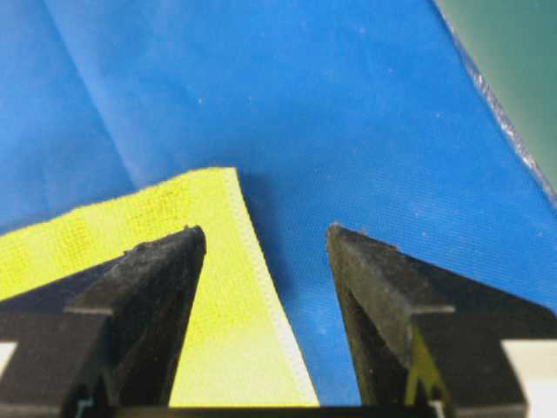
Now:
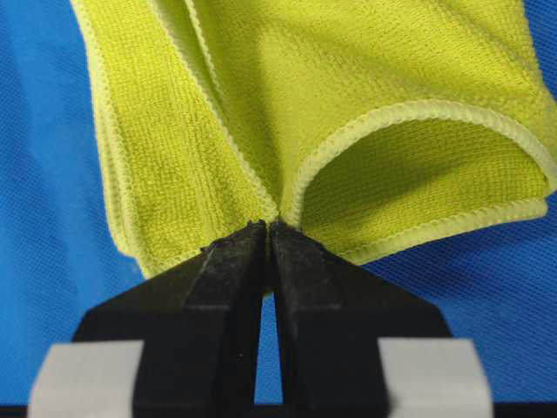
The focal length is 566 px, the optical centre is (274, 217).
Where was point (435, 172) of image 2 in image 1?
out of view
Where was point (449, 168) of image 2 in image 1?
out of view
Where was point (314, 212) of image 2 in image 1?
out of view
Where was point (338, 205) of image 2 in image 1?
out of view
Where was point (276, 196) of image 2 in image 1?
out of view
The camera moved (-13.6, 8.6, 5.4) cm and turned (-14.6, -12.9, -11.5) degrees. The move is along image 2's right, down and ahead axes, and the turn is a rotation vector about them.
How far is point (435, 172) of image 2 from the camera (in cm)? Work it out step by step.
Match in image 1: out of view, so can't triangulate
Depth ≈ 17.7 cm
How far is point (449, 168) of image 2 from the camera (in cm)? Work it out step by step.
Match in image 1: out of view, so can't triangulate
Depth ≈ 17.7 cm
